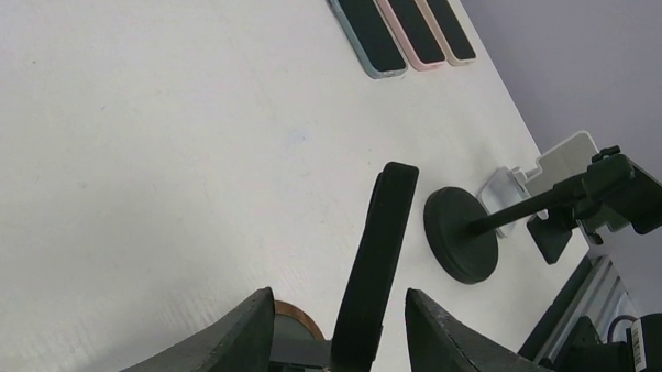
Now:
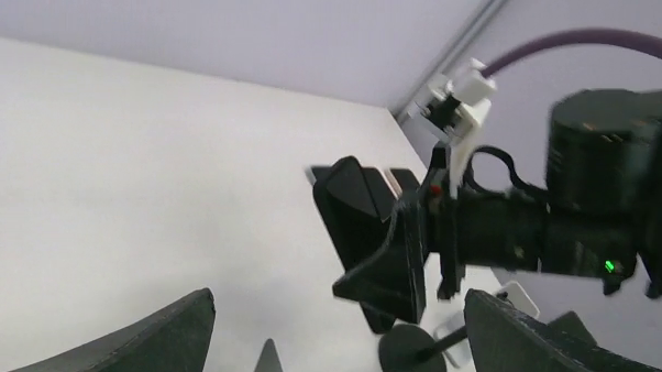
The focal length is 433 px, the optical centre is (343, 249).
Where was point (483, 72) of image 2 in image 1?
moved
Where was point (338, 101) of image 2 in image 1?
out of view
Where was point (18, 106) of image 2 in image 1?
out of view
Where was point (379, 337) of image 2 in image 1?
[424, 201]
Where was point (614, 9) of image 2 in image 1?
out of view
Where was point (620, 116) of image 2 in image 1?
moved
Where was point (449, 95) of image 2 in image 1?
moved
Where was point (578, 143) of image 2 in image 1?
moved
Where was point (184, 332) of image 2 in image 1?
on the gripper
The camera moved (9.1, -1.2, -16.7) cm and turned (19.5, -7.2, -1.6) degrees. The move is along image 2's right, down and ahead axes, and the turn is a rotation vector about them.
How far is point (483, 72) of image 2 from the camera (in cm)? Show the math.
Same point in image 1: it moved, so can't triangulate
Depth by eye ≈ 26.3 cm
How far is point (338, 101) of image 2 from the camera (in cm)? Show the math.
Same point in image 1: out of view, so can't triangulate
Depth by eye ≈ 90.2 cm
